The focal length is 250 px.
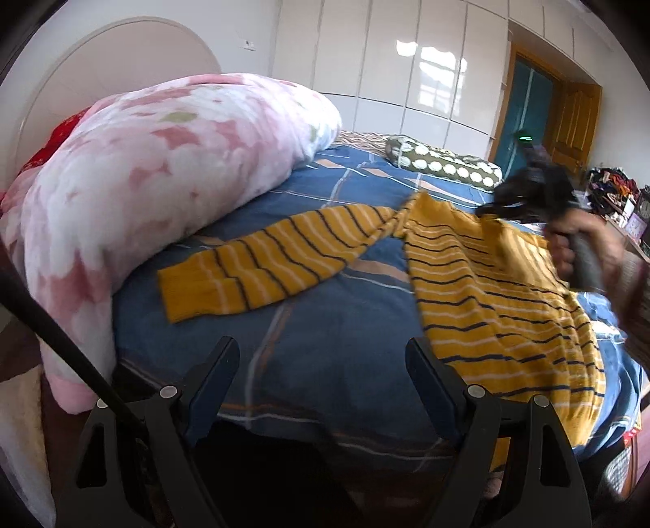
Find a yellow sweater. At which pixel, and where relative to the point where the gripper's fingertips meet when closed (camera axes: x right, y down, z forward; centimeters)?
(478, 291), offset (19.3, -1.3, 14.0)

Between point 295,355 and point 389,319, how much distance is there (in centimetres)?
10.4

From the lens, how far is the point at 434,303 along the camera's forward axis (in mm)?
266

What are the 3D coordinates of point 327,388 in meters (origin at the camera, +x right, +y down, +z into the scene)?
(0.003, 0.089, 0.181)

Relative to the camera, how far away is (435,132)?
6.011ft

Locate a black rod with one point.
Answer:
(61, 345)

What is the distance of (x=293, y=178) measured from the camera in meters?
0.541

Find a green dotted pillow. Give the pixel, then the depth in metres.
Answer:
[443,163], 0.682 metres

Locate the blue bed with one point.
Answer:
(325,365)

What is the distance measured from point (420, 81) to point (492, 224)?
2053 mm

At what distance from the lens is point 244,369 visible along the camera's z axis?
0.180m

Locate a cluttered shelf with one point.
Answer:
(617, 202)

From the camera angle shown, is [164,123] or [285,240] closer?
[164,123]

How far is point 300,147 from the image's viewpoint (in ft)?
1.476

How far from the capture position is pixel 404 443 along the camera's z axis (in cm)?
15.2

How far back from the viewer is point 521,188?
237 millimetres

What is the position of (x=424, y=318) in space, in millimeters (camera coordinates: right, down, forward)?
(106, 47, 247)

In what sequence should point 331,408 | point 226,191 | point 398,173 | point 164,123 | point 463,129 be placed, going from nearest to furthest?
1. point 331,408
2. point 164,123
3. point 226,191
4. point 398,173
5. point 463,129

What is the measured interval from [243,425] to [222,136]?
314mm

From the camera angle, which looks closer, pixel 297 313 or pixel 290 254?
pixel 297 313

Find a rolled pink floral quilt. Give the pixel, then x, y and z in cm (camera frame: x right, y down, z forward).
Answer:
[154,178], at (-15.8, -8.9, 18.3)

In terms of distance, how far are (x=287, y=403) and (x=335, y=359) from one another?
0.180 feet

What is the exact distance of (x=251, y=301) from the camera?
0.226 meters
